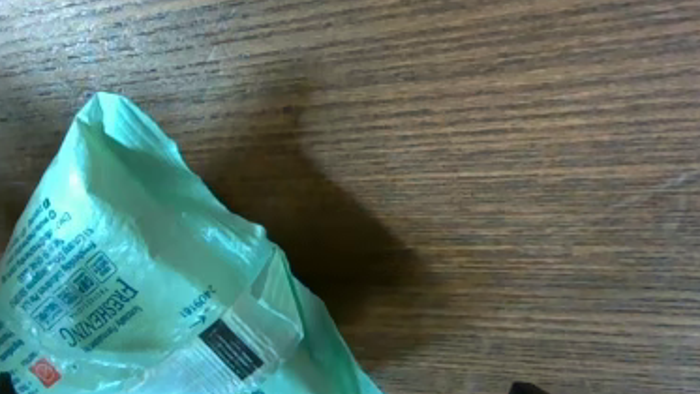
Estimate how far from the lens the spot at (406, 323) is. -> approx. 12.8 cm
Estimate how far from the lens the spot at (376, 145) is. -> approx. 11.9 cm
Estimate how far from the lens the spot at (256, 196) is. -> approx. 12.6 cm
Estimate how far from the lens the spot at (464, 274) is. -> approx. 12.3 cm
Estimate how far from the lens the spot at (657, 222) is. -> approx. 11.4 cm
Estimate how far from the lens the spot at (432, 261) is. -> approx. 12.3 cm
